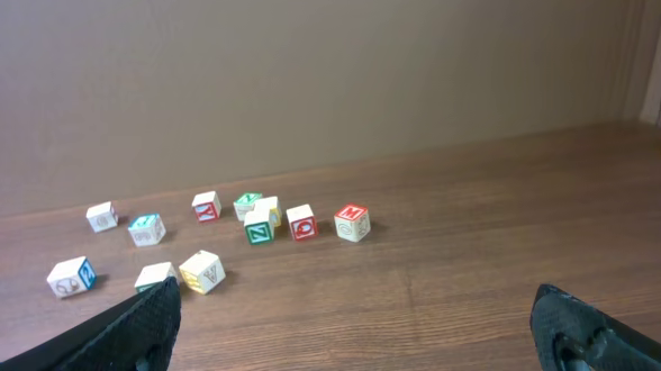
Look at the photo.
Query: tcp to the pale wooden cube seen at [71, 279] along the approach axis, how far
No need to be exact.
Result: around 24cm
Query: Tell me whether the pale wooden cube seen at [71, 279] is left or right of the end effector.
Result: left
